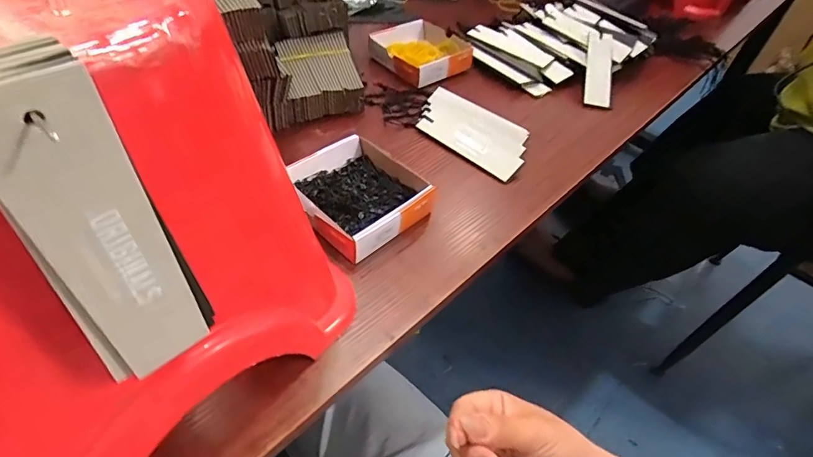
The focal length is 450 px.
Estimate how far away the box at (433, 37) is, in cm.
63.5
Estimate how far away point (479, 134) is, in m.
0.502
